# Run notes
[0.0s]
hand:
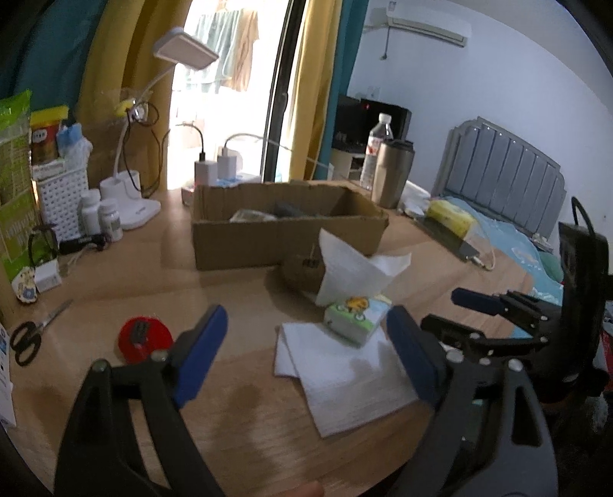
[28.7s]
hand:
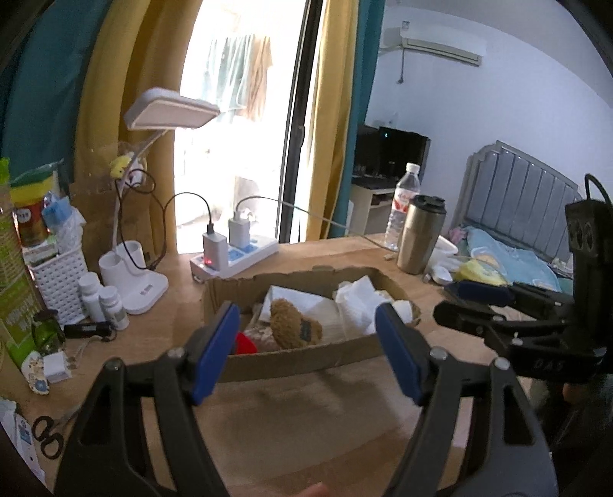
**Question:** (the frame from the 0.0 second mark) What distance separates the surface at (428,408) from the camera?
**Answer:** ~0.151 m

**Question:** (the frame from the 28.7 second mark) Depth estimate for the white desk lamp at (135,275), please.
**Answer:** ~0.309 m

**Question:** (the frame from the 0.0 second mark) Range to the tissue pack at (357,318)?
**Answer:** ~0.201 m

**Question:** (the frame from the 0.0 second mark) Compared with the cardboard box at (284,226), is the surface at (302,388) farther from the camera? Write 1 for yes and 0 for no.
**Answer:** 0

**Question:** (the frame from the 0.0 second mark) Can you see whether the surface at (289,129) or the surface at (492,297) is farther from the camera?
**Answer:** The surface at (289,129)

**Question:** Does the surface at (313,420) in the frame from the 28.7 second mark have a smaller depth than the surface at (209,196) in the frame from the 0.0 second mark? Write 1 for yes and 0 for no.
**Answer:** 1

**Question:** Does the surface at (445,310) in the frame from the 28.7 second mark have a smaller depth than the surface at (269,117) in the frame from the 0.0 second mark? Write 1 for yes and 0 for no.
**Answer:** 1

